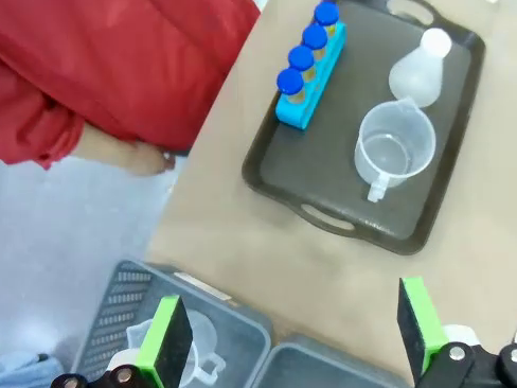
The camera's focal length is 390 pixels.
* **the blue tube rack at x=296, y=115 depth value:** 0.532 m.
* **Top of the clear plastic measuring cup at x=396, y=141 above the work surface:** 0.118 m.
